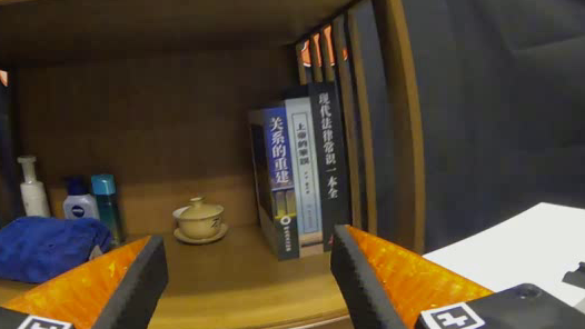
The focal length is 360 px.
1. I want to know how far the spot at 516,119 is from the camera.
45in
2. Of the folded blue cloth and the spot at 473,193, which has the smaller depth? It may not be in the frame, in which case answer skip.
the folded blue cloth
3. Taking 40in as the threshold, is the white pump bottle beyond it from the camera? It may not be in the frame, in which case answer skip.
no
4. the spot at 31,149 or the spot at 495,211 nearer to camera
the spot at 31,149
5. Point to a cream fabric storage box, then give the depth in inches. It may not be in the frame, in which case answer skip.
skip
